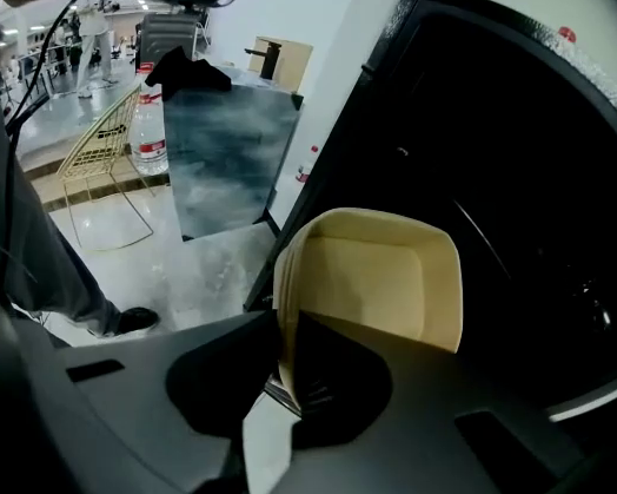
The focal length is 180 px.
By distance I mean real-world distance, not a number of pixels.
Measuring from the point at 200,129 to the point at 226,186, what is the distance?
1.058 feet

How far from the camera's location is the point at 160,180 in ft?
3.16

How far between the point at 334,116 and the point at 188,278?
1123 mm

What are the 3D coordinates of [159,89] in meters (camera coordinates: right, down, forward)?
(-0.800, -0.861, 0.544)

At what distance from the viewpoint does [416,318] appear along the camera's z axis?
0.17m

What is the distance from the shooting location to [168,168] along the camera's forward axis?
1.639 feet

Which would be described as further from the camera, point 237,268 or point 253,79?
point 237,268

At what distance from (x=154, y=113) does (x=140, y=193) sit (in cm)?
56.8

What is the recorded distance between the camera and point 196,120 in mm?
422

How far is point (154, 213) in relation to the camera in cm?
87.5

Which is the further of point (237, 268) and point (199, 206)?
point (237, 268)

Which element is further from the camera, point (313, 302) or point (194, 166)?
point (194, 166)

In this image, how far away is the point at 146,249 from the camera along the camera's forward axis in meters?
0.76

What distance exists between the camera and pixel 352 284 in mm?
155

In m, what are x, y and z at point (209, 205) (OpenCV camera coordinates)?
(-0.499, -0.203, 0.791)

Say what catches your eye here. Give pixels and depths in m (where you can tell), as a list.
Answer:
- shallow beige plastic container (369, 282): 0.159 m
- black mini fridge (519, 212)

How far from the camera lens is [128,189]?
0.84m

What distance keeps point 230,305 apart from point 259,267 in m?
0.29
